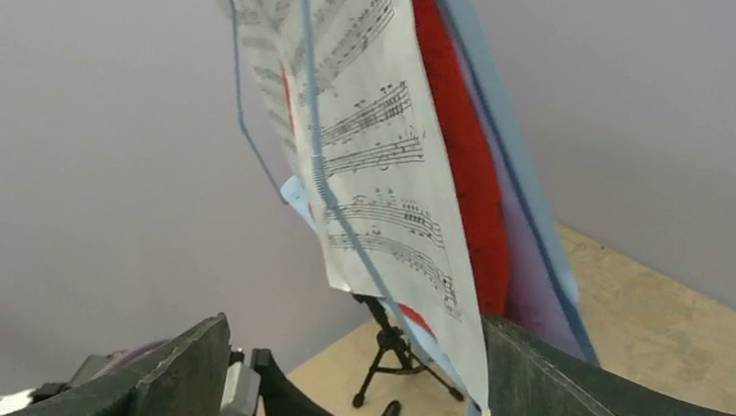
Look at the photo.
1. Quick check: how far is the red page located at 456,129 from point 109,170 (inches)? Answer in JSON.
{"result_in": 29.5}
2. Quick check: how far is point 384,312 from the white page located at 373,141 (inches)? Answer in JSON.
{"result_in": 24.4}
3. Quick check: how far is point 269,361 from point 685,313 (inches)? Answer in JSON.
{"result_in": 22.1}
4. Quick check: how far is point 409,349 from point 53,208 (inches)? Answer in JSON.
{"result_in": 21.5}
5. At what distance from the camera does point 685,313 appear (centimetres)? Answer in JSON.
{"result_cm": 75.2}
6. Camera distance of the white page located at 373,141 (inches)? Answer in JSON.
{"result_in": 7.6}
